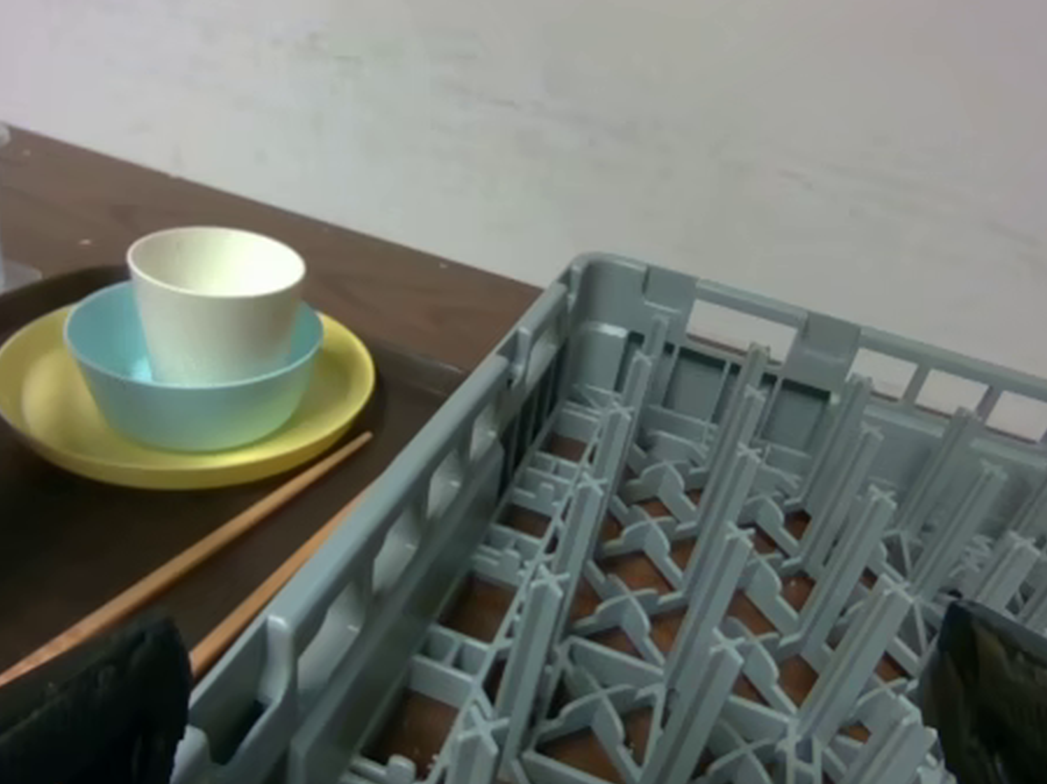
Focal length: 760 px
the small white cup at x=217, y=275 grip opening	2.7 inches.
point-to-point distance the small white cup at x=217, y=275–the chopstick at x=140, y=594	6.2 inches.
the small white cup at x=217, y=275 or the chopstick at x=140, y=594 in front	The chopstick.
